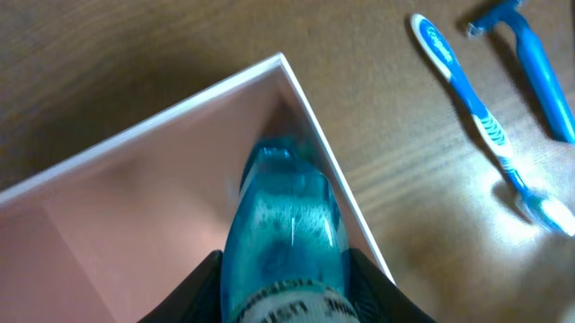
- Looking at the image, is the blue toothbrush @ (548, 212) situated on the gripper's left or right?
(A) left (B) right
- B
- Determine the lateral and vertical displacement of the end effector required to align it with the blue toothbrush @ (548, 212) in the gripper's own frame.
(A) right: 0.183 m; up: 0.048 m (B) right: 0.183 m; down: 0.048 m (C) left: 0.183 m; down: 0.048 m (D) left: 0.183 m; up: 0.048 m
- B
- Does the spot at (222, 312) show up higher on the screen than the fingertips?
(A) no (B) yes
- A
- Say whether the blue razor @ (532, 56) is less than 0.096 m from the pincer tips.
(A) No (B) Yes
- A
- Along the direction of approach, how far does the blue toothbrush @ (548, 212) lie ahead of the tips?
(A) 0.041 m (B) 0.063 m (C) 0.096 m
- C
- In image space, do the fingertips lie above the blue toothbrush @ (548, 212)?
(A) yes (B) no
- B
